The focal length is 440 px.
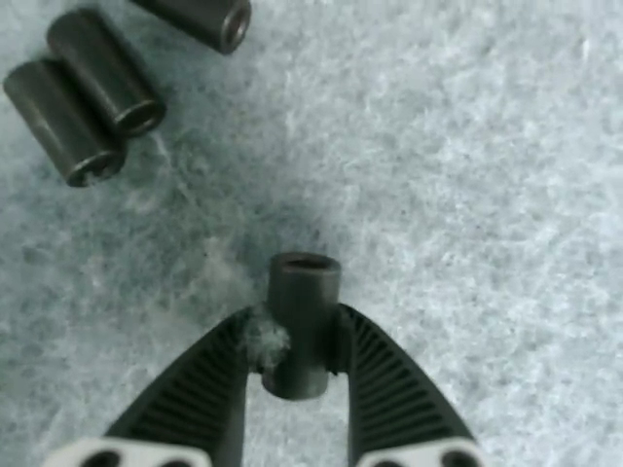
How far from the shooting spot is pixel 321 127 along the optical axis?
0.140 m

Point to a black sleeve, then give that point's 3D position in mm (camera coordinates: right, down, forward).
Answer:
(304,293), at (-4, 15, 109)

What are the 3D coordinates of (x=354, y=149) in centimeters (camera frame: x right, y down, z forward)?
(1.1, -2.7, 14.0)

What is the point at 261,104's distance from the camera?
0.459 feet

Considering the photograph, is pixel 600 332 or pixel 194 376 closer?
pixel 194 376

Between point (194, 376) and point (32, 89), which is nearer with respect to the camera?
point (194, 376)

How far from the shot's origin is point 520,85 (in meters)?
0.145

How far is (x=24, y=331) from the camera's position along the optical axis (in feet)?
0.437

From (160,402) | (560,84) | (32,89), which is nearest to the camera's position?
(160,402)

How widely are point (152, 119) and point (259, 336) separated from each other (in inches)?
2.94

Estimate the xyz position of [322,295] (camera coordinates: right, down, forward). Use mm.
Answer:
(0, 15, 110)

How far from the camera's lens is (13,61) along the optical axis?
137 millimetres

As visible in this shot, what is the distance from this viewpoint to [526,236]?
14.2 centimetres

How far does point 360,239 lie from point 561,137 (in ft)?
0.244

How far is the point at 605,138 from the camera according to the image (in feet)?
0.477

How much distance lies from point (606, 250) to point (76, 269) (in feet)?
0.550

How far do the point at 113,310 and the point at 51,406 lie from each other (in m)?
0.034

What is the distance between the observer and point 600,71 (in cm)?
14.7
